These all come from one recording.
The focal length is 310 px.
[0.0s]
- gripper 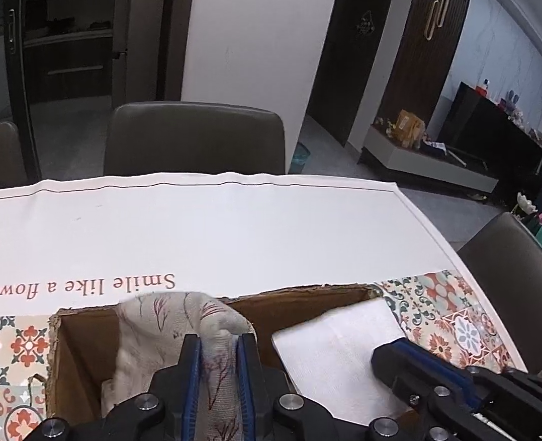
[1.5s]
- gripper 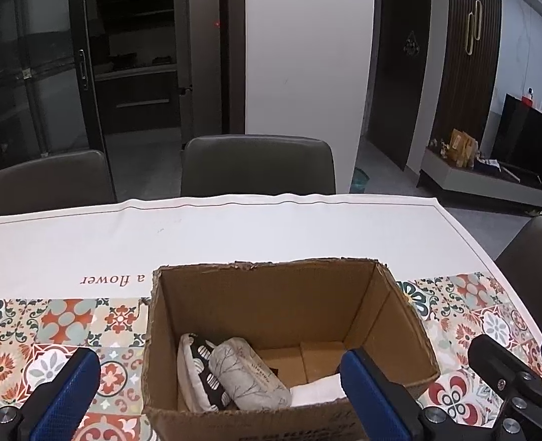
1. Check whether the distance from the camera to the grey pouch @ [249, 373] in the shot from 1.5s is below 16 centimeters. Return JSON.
{"result": false}
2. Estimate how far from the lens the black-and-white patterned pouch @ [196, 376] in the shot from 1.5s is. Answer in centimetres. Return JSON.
{"result_cm": 27.2}
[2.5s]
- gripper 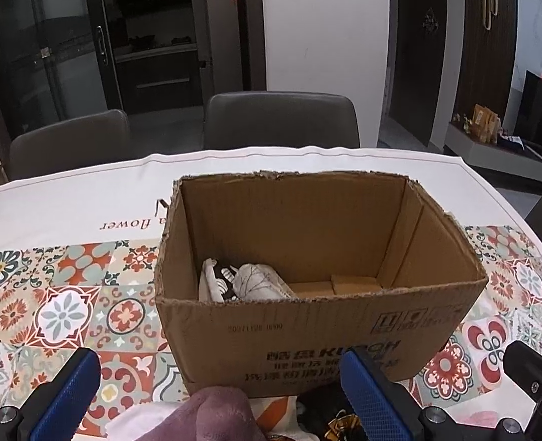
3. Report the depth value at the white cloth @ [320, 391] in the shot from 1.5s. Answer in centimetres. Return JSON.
{"result_cm": 31.7}
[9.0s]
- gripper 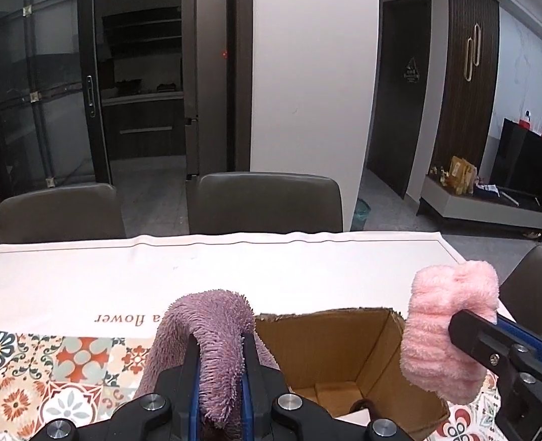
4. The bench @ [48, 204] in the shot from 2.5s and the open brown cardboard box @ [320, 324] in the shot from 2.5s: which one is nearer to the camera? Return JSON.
{"result": "open brown cardboard box"}
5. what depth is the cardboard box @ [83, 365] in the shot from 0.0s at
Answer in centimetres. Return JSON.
{"result_cm": 17.9}
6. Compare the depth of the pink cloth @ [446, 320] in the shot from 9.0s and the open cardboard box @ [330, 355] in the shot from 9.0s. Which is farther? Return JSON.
{"result": "open cardboard box"}
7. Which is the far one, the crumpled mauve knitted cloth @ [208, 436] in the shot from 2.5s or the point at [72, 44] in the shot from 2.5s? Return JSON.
{"result": "point at [72, 44] in the shot from 2.5s"}
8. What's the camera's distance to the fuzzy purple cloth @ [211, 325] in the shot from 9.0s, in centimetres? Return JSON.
{"result_cm": 10.0}
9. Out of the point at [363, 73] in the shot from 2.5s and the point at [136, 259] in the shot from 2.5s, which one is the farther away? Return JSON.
{"result": "point at [363, 73] in the shot from 2.5s"}
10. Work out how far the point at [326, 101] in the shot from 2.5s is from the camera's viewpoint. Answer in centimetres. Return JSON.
{"result_cm": 72.3}
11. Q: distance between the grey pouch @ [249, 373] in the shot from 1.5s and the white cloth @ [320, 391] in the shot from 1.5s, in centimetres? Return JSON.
{"result_cm": 9.9}
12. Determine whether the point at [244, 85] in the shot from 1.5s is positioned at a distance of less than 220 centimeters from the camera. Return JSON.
{"result": true}
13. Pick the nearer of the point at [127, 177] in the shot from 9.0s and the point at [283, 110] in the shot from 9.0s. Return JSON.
{"result": "point at [283, 110] in the shot from 9.0s"}
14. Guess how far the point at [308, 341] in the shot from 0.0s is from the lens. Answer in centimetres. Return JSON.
{"result_cm": 15.7}
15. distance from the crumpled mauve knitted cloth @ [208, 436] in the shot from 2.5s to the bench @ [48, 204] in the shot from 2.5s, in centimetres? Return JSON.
{"result_cm": 58.0}
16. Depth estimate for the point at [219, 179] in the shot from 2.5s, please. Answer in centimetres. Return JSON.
{"result_cm": 28.2}
